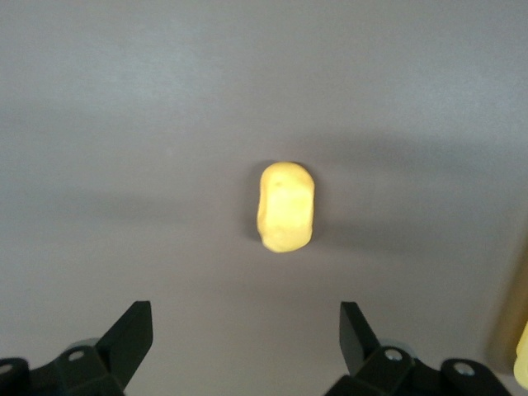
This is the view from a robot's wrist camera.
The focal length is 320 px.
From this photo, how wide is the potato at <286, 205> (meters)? ~0.05 meters.
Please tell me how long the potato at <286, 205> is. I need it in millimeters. ~83 millimeters.
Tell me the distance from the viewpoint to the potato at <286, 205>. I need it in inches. ~11 inches.
